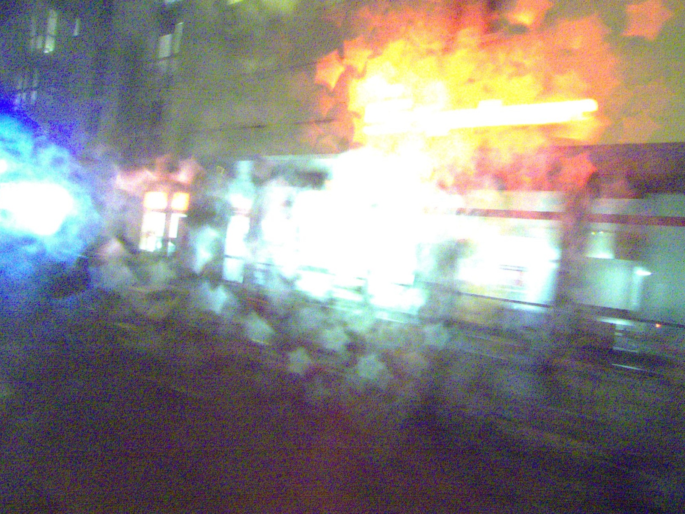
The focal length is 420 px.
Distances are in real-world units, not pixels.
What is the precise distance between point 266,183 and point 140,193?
30.3 ft

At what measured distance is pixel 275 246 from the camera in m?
11.7

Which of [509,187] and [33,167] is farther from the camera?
[33,167]

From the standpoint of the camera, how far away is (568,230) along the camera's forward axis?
5.89 m

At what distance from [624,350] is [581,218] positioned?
2281mm

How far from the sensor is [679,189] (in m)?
6.60

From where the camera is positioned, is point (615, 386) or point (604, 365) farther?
point (604, 365)

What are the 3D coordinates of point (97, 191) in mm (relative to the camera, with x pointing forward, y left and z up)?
(18550, 10345, 2673)

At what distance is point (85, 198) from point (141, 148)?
3.43m

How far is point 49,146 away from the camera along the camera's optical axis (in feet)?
75.7

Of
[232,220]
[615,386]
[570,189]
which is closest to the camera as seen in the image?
[570,189]

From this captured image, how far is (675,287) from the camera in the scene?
21.9 feet

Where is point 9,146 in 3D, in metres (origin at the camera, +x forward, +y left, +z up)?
(24.04, 18.01, 5.74)

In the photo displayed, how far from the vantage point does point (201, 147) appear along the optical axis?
34.4 feet

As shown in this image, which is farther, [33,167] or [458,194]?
[33,167]

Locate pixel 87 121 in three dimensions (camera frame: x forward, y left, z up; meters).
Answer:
(19.54, 11.30, 5.76)

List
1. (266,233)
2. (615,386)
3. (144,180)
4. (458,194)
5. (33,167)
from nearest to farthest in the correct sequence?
(615,386)
(458,194)
(266,233)
(144,180)
(33,167)

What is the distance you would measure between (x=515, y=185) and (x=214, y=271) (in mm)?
10861

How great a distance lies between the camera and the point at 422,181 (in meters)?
9.01

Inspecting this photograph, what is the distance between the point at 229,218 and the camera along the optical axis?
15.1 metres

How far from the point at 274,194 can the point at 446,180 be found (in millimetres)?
6053

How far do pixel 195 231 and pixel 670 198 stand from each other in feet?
46.7

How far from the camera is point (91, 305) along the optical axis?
517cm
